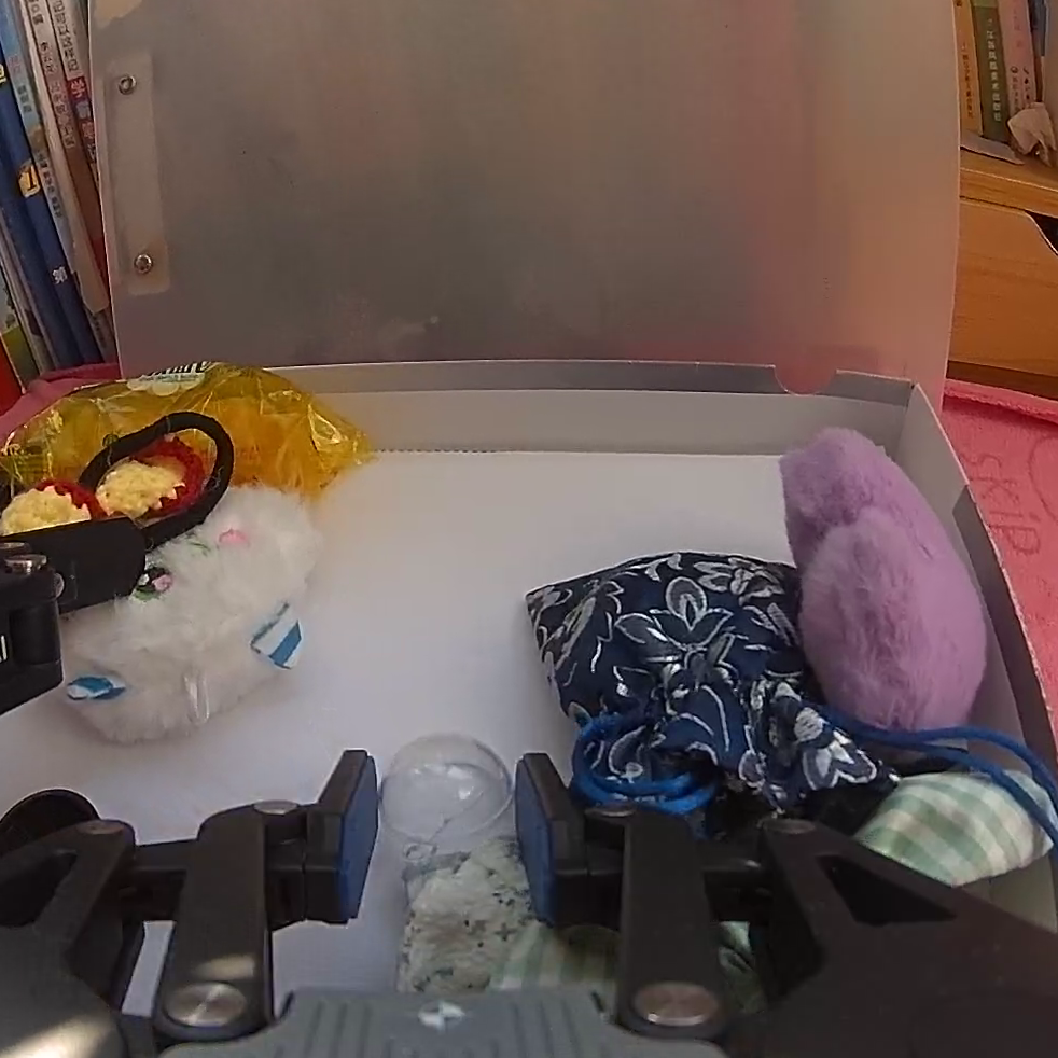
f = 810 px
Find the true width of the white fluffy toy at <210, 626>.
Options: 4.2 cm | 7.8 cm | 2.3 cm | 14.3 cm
4.2 cm
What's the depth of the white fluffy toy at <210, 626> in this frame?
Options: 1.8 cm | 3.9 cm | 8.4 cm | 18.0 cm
18.0 cm
